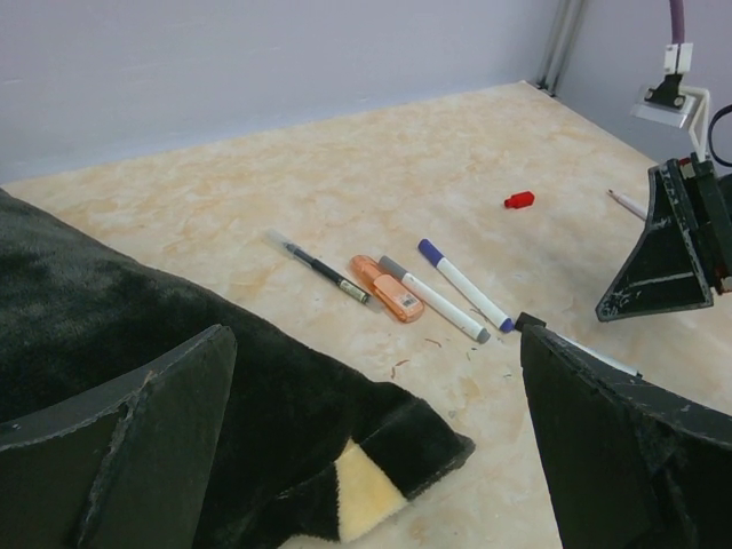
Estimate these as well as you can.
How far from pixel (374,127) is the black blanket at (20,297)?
52.8 centimeters.
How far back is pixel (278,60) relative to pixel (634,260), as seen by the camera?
25.5 centimeters.
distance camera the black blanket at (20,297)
18.5 centimeters.
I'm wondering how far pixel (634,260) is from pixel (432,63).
47.8 centimeters.
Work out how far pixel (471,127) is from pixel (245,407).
55.6 centimeters.
